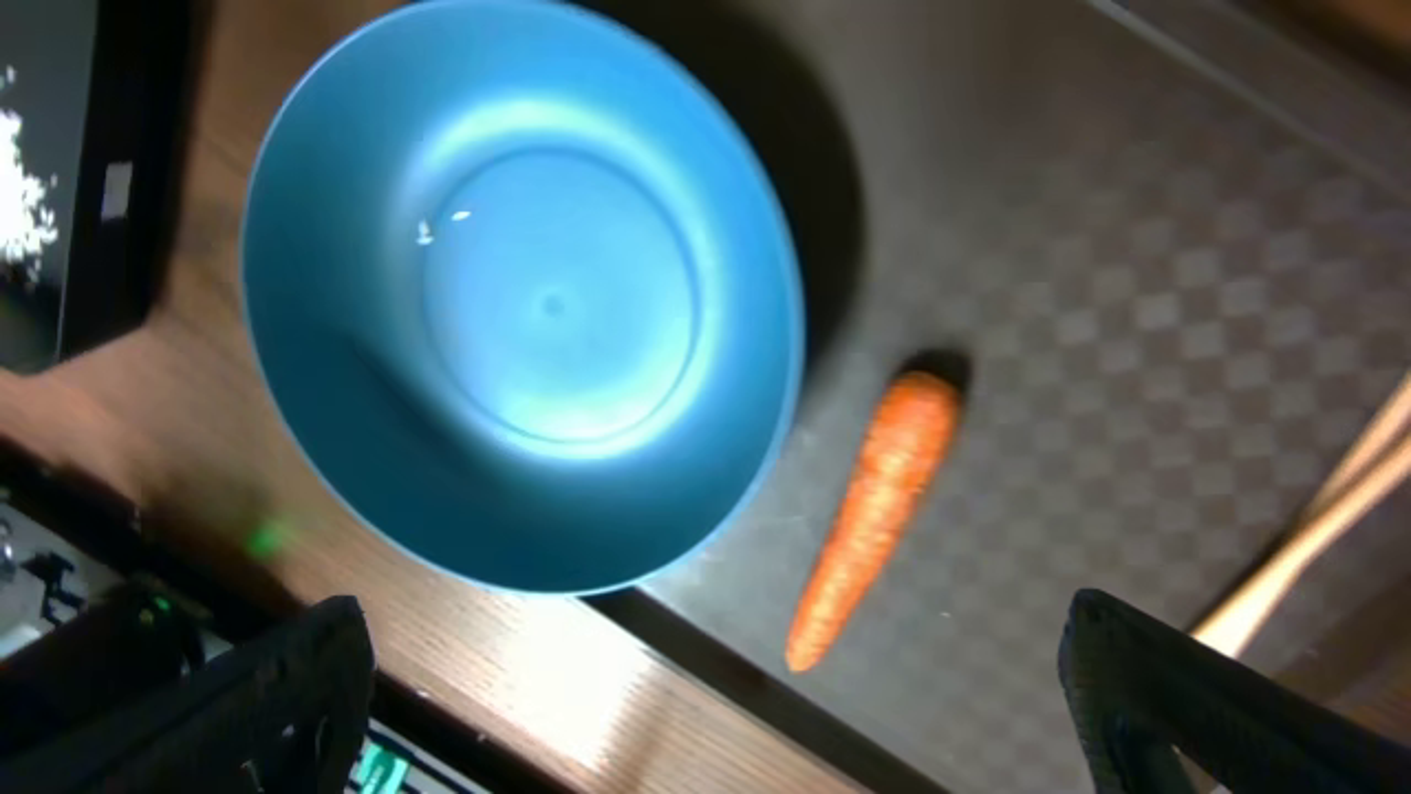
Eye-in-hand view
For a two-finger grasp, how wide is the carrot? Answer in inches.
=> Width-wise, the carrot comes in at 0.9 inches.
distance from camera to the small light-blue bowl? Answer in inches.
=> From where the picture was taken, the small light-blue bowl is about 11.2 inches away.
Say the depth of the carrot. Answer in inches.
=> The range from the camera to the carrot is 9.4 inches.
